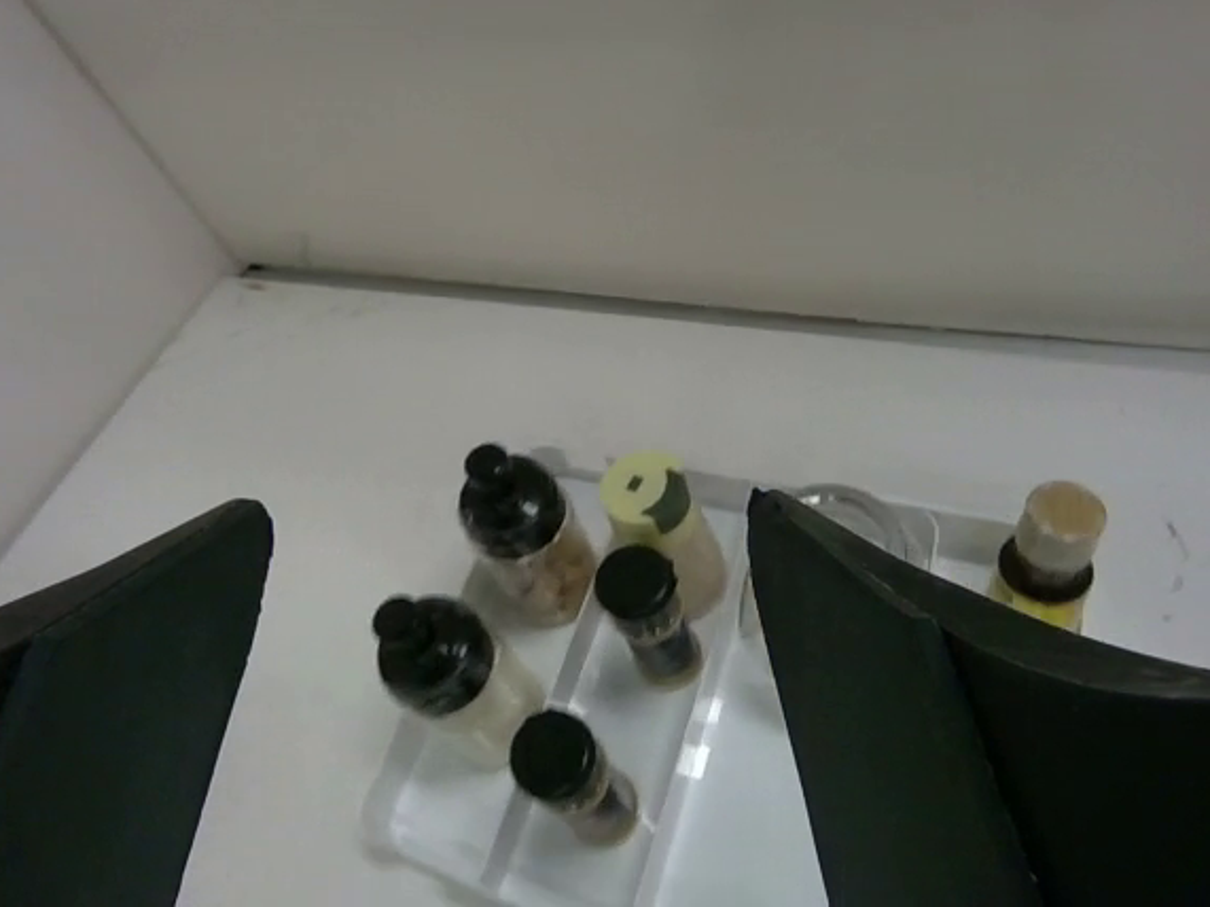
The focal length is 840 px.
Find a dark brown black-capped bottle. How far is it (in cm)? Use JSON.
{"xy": [558, 759], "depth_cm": 36.5}
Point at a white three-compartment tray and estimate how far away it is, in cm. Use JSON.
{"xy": [723, 838], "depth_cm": 42.2}
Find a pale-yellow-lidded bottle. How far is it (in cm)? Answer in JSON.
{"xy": [651, 509], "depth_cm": 43.0}
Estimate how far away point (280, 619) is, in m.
0.592
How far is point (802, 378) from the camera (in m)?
0.587
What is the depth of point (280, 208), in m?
0.790
